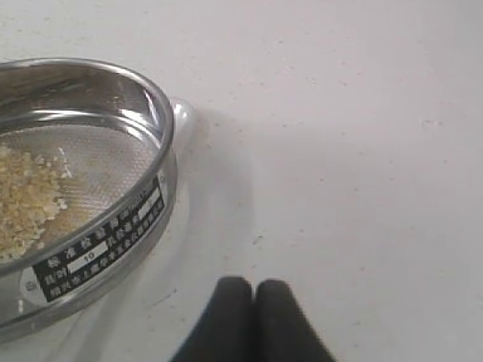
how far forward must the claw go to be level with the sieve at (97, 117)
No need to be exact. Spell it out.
thirty-one centimetres

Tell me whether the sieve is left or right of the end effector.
left

